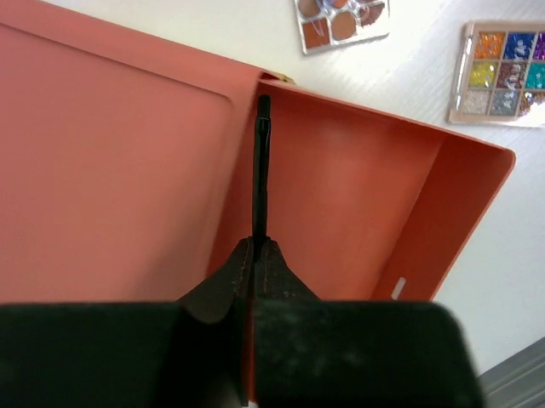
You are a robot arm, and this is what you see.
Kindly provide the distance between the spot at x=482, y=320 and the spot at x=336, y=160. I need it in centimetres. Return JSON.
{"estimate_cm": 23}
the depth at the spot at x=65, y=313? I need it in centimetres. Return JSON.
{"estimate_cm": 3}
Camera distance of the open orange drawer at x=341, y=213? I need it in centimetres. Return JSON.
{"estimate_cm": 22}
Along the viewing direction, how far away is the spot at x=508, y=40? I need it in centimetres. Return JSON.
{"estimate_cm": 23}
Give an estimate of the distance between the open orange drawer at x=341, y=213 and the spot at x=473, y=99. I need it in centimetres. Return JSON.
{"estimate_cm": 14}
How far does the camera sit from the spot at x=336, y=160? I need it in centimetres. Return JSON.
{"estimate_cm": 21}
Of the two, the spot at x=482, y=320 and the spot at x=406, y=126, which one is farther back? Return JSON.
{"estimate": "spot at x=482, y=320"}
